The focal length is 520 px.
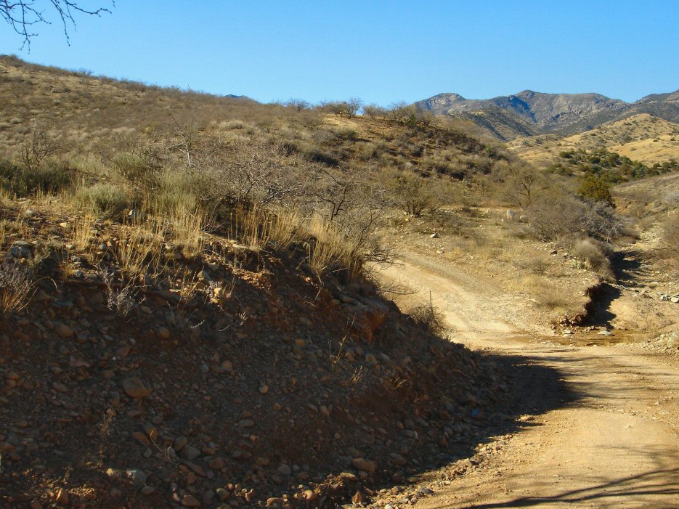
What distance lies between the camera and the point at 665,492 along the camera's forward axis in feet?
12.4

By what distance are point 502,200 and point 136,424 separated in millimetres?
27763

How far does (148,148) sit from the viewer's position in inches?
302

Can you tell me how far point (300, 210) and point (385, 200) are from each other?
258 cm

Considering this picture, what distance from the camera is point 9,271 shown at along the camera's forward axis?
4062 millimetres

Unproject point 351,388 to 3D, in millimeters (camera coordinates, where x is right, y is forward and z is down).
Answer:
(112, 5009, 1292)

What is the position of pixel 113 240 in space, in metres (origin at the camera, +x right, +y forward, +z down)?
(-2.18, 5.05, -0.13)

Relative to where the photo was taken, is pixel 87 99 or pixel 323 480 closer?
pixel 323 480

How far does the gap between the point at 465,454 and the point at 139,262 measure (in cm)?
350

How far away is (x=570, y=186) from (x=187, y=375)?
97.9ft

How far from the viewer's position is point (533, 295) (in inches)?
604

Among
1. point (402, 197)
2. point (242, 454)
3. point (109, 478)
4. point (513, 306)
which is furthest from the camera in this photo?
point (402, 197)

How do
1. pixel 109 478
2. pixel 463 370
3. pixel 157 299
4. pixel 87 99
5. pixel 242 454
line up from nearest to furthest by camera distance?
pixel 109 478
pixel 242 454
pixel 157 299
pixel 463 370
pixel 87 99

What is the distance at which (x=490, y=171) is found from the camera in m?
35.1

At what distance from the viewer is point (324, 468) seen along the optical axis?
159 inches

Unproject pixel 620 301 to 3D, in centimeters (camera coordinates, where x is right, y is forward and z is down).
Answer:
(803, 1490, 135)

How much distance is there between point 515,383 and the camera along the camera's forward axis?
7.36 meters

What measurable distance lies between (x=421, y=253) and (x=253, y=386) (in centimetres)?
1624

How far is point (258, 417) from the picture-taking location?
416cm

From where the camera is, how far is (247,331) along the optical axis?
16.4 feet

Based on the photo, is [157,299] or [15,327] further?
[157,299]

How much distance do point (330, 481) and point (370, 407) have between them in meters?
1.18

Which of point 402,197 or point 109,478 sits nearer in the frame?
point 109,478
